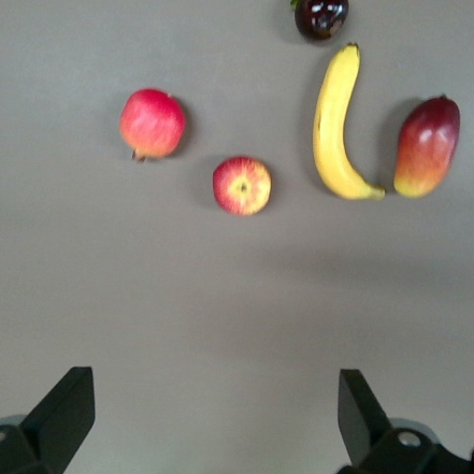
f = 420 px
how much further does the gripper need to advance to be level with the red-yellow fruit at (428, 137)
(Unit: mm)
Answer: 330 mm
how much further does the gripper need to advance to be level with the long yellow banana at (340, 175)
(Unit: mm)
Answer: 359 mm
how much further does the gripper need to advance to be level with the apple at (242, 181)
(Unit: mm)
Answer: 337 mm
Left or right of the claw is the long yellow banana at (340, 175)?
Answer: right
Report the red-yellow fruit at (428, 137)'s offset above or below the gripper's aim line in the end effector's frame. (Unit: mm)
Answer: up: 146 mm
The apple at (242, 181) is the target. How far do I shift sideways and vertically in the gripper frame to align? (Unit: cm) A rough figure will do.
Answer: right: 1 cm, then up: 9 cm
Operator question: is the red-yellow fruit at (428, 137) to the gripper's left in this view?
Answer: no
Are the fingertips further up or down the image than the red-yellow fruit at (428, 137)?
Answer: down
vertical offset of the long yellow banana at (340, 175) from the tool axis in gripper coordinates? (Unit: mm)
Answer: up: 102 mm
